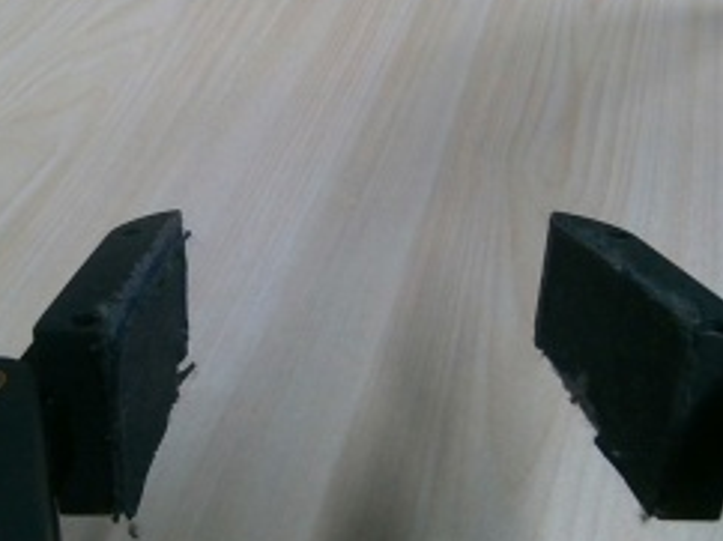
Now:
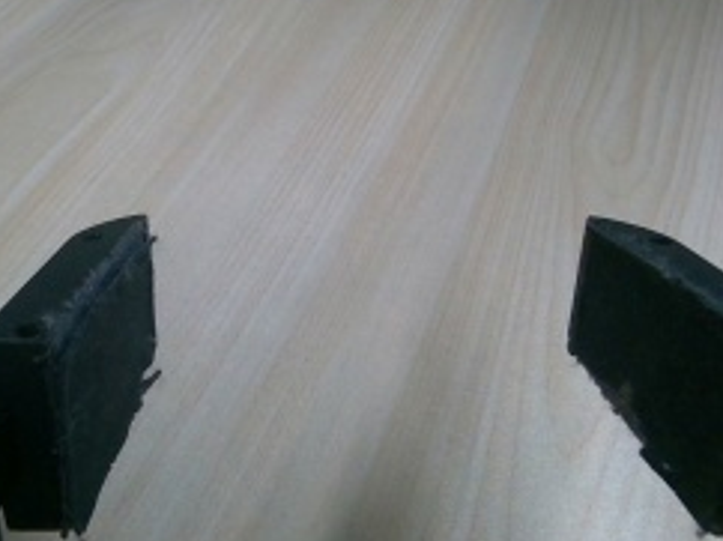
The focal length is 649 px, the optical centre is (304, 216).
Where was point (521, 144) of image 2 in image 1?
[464, 165]
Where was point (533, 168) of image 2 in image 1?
[476, 187]
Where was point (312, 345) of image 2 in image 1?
[273, 377]
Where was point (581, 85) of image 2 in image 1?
[519, 102]
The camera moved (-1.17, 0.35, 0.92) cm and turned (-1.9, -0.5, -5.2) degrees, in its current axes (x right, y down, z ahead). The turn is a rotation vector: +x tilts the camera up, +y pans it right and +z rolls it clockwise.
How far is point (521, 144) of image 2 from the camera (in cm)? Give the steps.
In image 1: (464, 165)
Lens distortion: small
Corrected for the turn = (464, 165) rotated by (1.9, 0.5, 5.2) degrees = (475, 158)
Parallax in x = 475 − 521 = -46 px
Pixels from centre = 475 − 304 = 171 px
Depth = (focal length × move right − pixels from centre × move ahead) / parallax = (649 × (-1.17) − 171 × 0.92) / (-46) = (-759.33 − 157.32) / (-46) = -916.65 / (-46) = 19.9 cm
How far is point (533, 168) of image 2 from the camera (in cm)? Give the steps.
In image 1: (476, 187)
Lens distortion: small
Corrected for the turn = (476, 187) rotated by (1.9, 0.5, 5.2) degrees = (485, 181)
Parallax in x = 485 − 533 = -48 px
Pixels from centre = 485 − 304 = 181 px
Depth = (focal length × move right − pixels from centre × move ahead) / parallax = (649 × (-1.17) − 181 × 0.92) / (-48) = (-759.33 − 166.52) / (-48) = -925.85 / (-48) = 19.3 cm
